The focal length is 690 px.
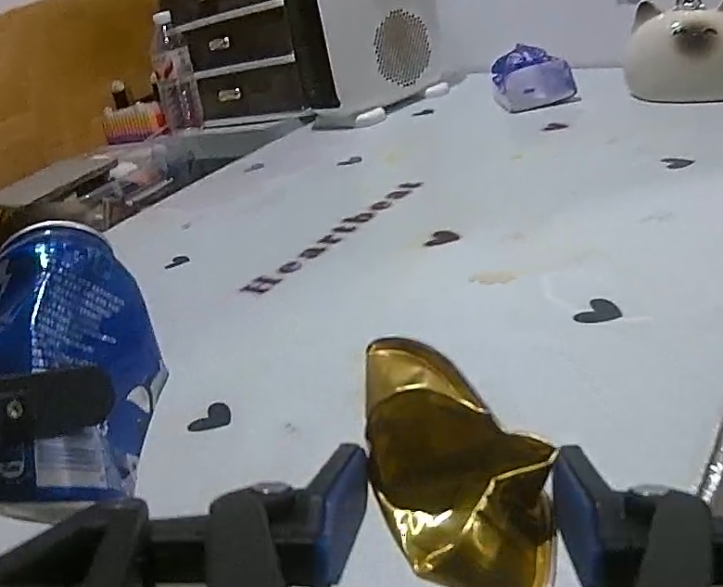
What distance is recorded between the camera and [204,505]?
0.312 metres

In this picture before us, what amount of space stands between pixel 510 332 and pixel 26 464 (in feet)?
0.880

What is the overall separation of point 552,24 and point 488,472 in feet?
3.268

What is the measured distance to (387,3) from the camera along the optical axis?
902 mm

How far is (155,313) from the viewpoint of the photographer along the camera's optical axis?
0.531m

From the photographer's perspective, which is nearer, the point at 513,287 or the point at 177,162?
the point at 513,287

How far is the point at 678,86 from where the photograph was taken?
2.294ft

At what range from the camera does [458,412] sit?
134 mm

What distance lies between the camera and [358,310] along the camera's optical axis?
45.2cm

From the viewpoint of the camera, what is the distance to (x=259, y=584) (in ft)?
0.236

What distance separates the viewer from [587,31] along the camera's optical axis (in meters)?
0.952

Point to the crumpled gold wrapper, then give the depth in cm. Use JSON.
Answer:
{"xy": [460, 482], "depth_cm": 13.2}

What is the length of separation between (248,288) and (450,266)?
158mm

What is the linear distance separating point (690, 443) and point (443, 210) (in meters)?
0.348

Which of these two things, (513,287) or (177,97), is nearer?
(513,287)

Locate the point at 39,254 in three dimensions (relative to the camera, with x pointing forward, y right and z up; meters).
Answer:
(0.223, -0.113, 0.013)

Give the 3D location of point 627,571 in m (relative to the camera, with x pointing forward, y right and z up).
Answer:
(0.090, 0.038, -0.041)

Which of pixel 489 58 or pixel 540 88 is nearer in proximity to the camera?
pixel 540 88
